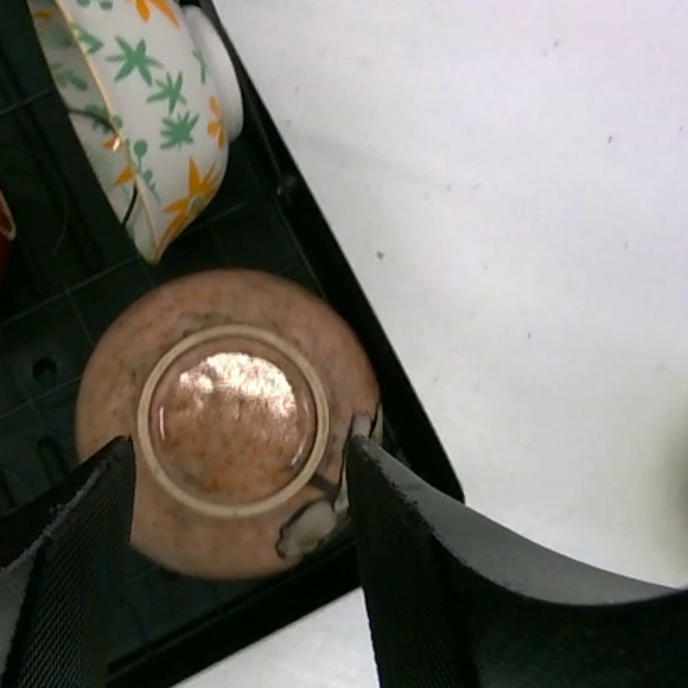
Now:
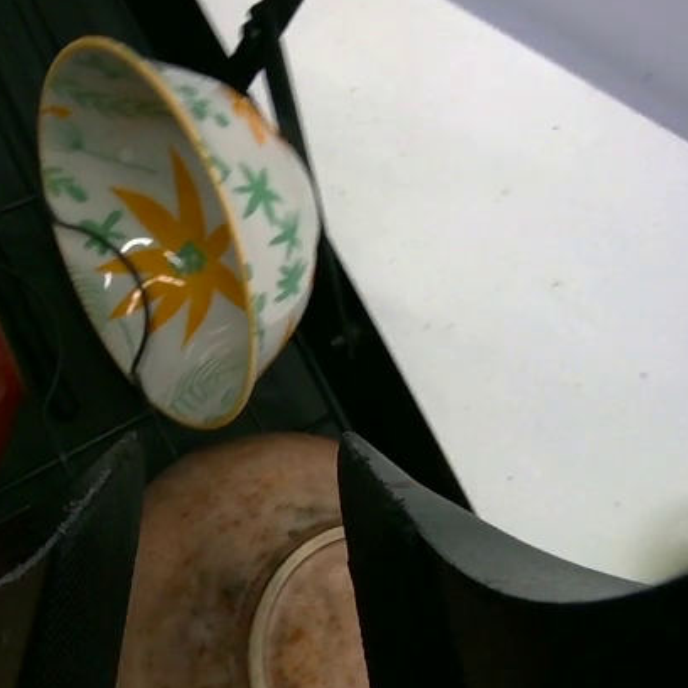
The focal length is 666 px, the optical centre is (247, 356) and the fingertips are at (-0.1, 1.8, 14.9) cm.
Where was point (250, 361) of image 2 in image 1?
[145, 199]
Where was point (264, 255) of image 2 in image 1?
[141, 110]
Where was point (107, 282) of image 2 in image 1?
[110, 156]
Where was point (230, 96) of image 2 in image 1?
out of view
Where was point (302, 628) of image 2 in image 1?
[186, 401]
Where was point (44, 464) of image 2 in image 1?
[52, 297]
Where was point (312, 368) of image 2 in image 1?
[282, 221]
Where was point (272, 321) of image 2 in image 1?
[162, 164]
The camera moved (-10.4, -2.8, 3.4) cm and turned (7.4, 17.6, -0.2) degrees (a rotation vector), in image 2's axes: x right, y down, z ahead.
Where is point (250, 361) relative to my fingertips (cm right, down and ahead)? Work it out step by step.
Same point in image 1: (145, 199)
Lens distortion: small
With the camera's turn undone = (145, 199) rotated by (-7.4, -17.6, 0.2) degrees = (-77, 276)
Shift in x = -77 - 250 = -327 px
Pixels from centre = -77 - 247 = -324 px
Depth = (focal length × move right - pixels from centre × move ahead) / shift = (666 × (-10.4) - (-324) × 3.4) / (-327) = (-6926.4 - (-1101.6)) / (-327) = -5824.8 / (-327) = 17.8 cm
Right of the camera = (x - centre x) × depth / focal length = (250 - 247) × 17.8 / 666 = 0.1 cm
Down from the camera = (y - centre y) × depth / focal length = (361 - 356) × 17.8 / 666 = 0.1 cm
Offset = (right, down, depth) - fingertips = (0.1, 0.1, 17.8) - (-0.1, 1.8, 14.9) = (0.2, -1.7, 2.9) cm
Between the fingers? no
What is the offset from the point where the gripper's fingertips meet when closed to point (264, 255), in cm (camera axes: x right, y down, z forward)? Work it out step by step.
Same point in image 1: (141, 110)
Lens distortion: small
With the camera's turn undone = (141, 110) rotated by (-7.4, -17.6, 0.2) degrees = (-77, 184)
Shift in x = -77 - 264 = -341 px
Pixels from centre = -77 - 247 = -324 px
Depth = (focal length × move right - pixels from centre × move ahead) / shift = (666 × (-10.4) - (-324) × 3.4) / (-341) = (-6926.4 - (-1101.6)) / (-341) = -5824.8 / (-341) = 17.1 cm
Right of the camera = (x - centre x) × depth / focal length = (264 - 247) × 17.1 / 666 = 0.4 cm
Down from the camera = (y - centre y) × depth / focal length = (255 - 356) × 17.1 / 666 = -2.6 cm
Offset = (right, down, depth) - fingertips = (0.4, -2.6, 17.1) - (-0.1, 1.8, 14.9) = (0.5, -4.4, 2.2) cm
Between the fingers? no
